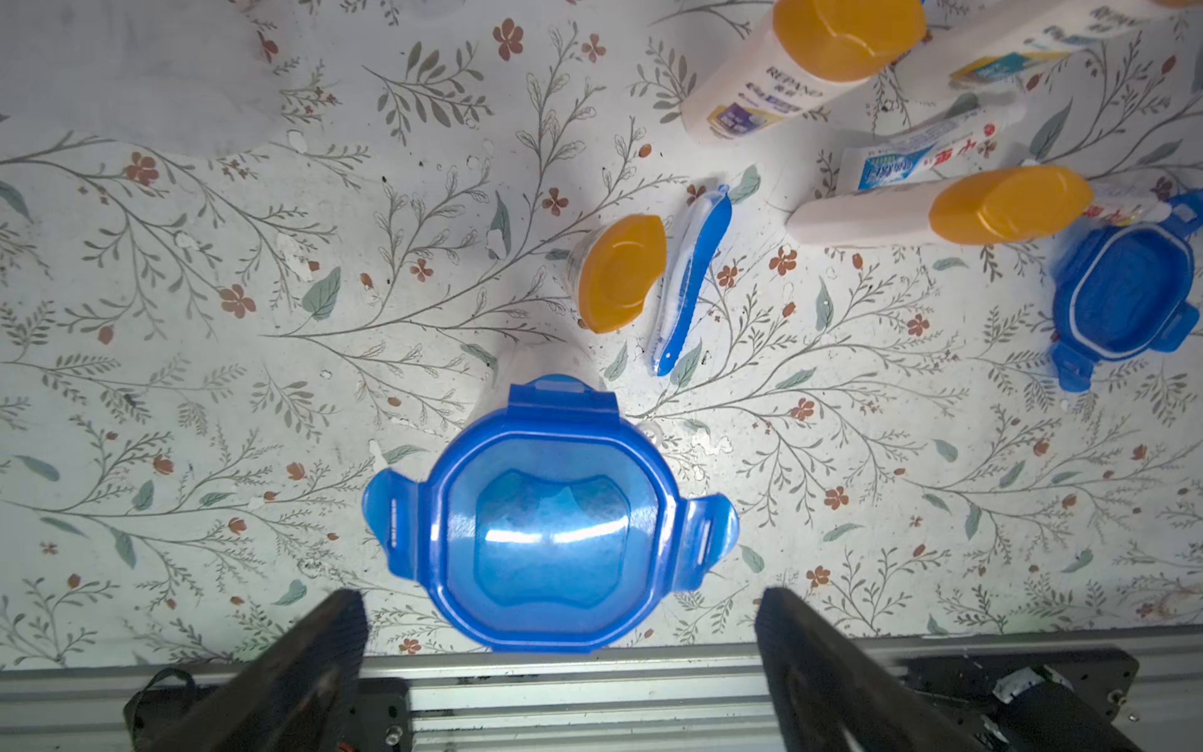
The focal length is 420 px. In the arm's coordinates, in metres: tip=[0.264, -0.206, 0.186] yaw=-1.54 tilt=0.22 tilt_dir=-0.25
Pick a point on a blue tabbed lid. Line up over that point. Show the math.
Blue tabbed lid: at (551, 514)
Spot straight below the gripper: (566, 525)
Gap right in the image: about -0.004 m
Gap up in the image: about 0.004 m
Image right, in the arm's axes = (cos(yaw), sin(yaw)) = (cos(-1.54), sin(-1.54)) = (0.031, -1.000)
Image up, in the arm's axes = (-sin(yaw), cos(yaw)) = (1.000, 0.031)
Move = gap right * image right + gap up * image up = -0.004 * (0.031, -1.000) + 0.004 * (1.000, 0.031) = (0.004, 0.004) m
New position = tip + move = (0.264, -0.206) + (0.004, 0.004) = (0.268, -0.202) m
Length of the move = sqrt(0.004^2 + 0.004^2) = 0.006 m
Lined up already (within 0.02 m)? 0.006 < 0.02, so yes
